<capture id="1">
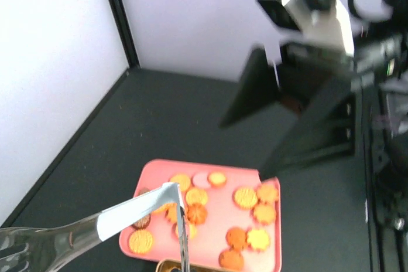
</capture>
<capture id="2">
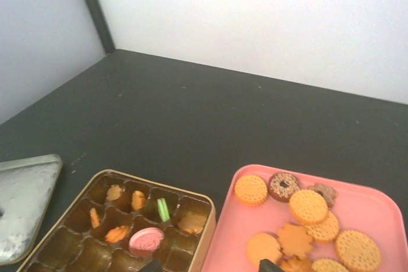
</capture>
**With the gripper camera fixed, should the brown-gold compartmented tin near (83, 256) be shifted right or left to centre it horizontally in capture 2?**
right

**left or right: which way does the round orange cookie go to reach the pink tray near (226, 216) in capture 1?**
right

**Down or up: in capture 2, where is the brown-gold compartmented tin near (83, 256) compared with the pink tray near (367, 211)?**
down

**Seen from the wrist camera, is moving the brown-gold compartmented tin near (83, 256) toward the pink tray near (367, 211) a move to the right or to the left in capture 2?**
right

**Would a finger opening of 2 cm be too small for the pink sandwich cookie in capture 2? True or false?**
True.

